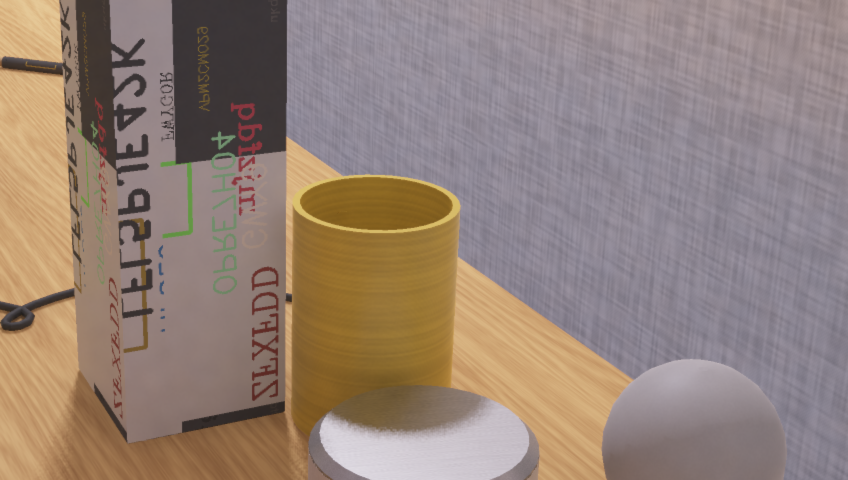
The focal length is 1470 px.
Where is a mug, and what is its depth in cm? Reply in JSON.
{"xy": [370, 289], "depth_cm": 56.8}
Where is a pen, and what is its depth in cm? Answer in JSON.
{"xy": [31, 65], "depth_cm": 109.2}
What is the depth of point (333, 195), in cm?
61.5
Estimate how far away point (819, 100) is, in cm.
84.5
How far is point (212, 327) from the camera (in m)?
0.590
